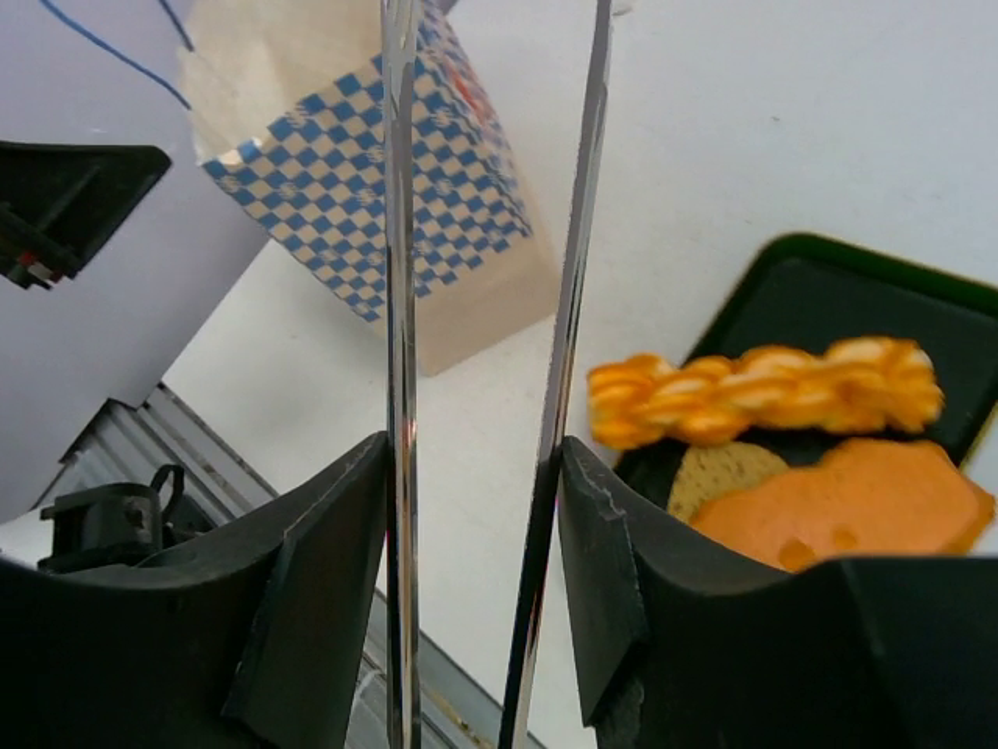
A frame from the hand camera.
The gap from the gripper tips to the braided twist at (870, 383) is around 33.3 cm.
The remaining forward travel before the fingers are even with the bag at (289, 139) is 25.0 cm.
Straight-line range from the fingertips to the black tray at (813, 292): 40.1 cm.
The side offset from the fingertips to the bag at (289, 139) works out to 11.7 cm left.
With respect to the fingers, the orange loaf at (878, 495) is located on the right.
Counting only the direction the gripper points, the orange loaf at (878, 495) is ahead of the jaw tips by 8.2 cm.
